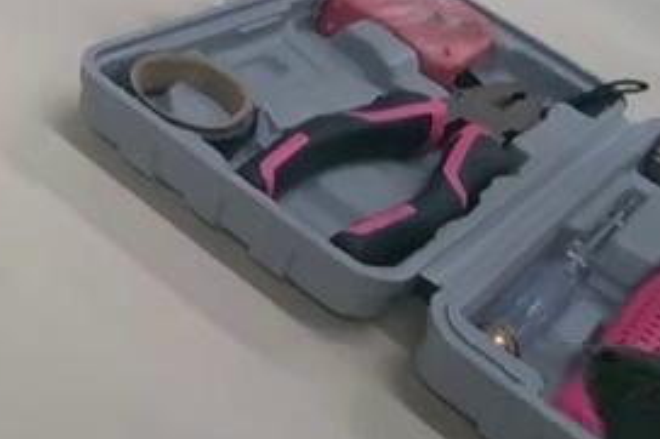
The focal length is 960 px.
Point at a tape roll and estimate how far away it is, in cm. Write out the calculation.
Location: (158, 73)
Endpoints: (133, 63), (253, 122)
Size in the image = sqrt((253 - 133)**2 + (122 - 63)**2) = 134 px
Real size ~ 3.9 cm
Depth = focal length * real size / size in the image = 960 * 3.9 / 134 = 27.9 cm
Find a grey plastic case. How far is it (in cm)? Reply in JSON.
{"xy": [299, 73], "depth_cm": 32.4}
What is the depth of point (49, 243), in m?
0.24
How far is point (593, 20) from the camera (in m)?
0.48
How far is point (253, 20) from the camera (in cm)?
33.0
